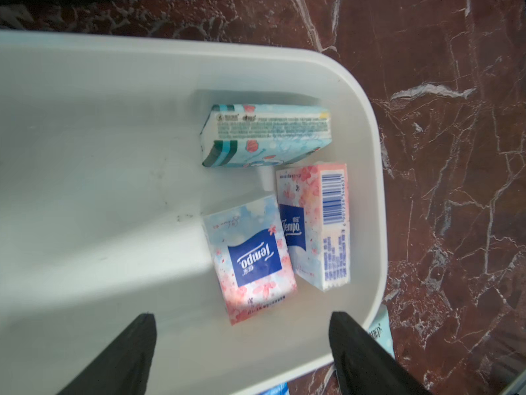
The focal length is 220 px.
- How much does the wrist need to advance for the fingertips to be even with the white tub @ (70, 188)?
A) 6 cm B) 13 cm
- A
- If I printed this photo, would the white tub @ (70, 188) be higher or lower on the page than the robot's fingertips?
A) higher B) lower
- A
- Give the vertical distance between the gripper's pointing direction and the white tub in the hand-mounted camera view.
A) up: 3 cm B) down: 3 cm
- A
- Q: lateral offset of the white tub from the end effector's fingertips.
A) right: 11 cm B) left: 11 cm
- B
